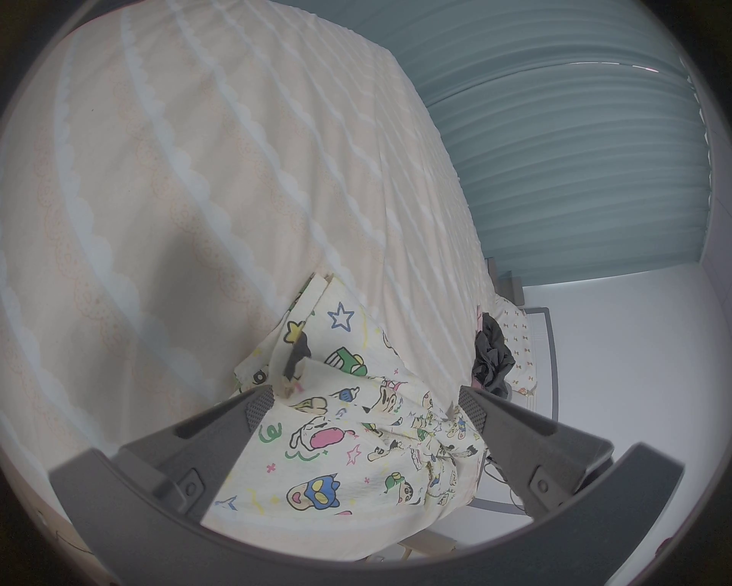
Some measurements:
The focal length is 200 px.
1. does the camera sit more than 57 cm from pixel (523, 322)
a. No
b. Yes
b.
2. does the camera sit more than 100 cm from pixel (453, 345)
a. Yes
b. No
b.
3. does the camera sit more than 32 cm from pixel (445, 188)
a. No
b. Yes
b.
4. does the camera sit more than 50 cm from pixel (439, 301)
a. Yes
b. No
b.
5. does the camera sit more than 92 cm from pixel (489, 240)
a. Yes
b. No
a.
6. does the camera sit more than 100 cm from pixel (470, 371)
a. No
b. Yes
a.
